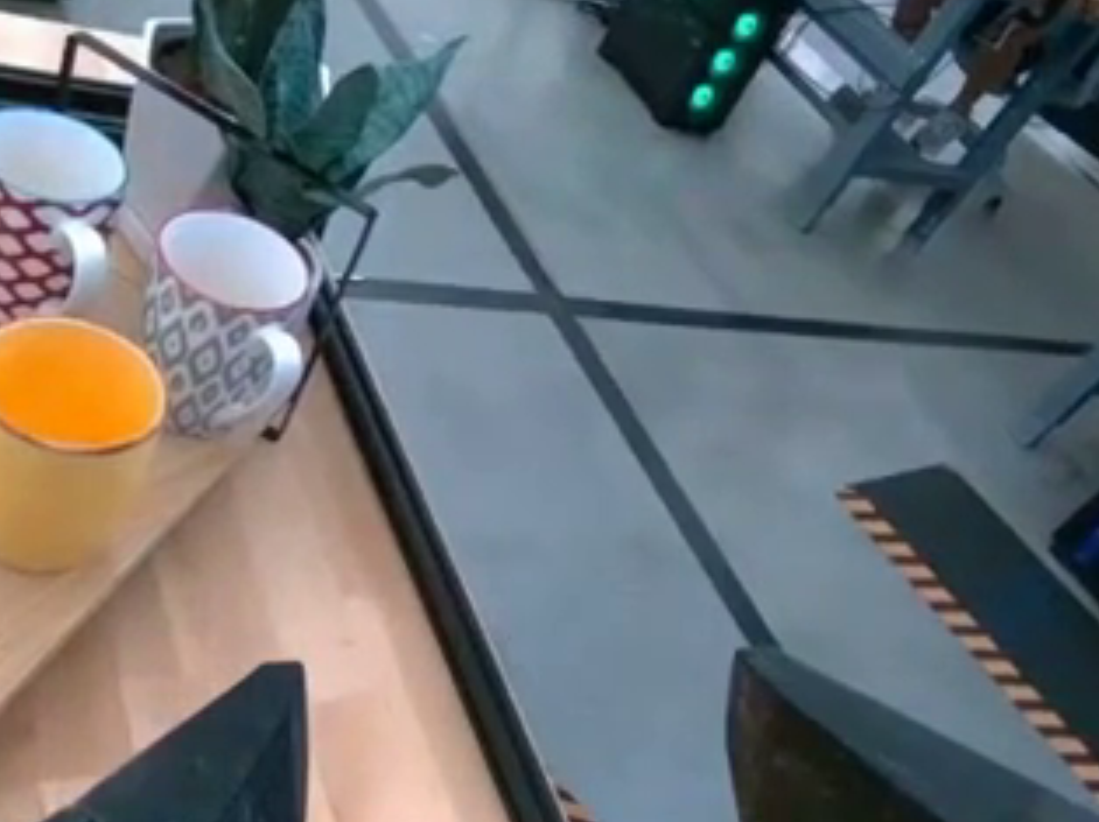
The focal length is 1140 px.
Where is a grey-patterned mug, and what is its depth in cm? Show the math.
Position in the image: (215, 323)
Endpoints: (229, 211), (229, 428)
Size in the image = 428 − 211 = 217 px
Real size ≈ 11.5 cm
Depth = focal length × real size ÷ size in the image = 1140 × 11.5 ÷ 217 = 60.4 cm
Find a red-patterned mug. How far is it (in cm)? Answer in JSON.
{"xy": [26, 215], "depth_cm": 57.2}
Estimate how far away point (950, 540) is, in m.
2.400
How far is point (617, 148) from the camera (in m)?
3.058
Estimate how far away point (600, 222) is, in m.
2.751
